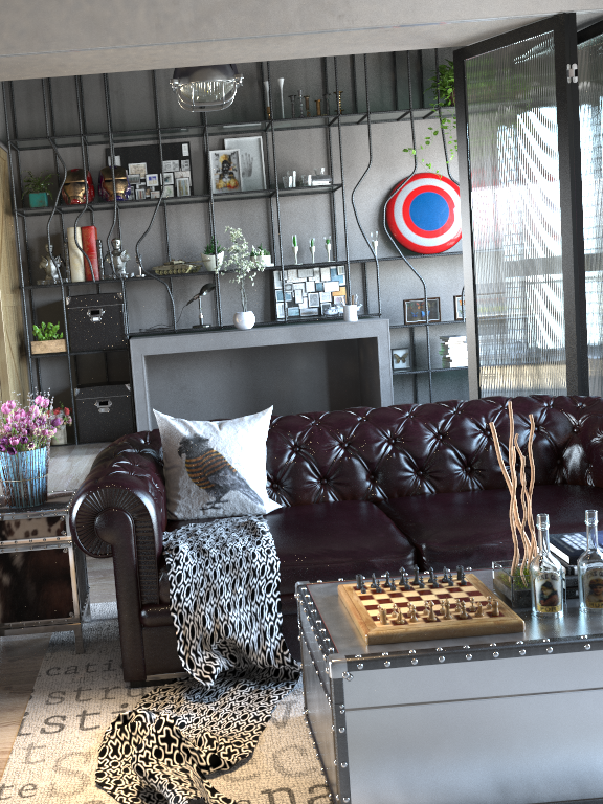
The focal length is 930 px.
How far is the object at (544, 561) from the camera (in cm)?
257.8
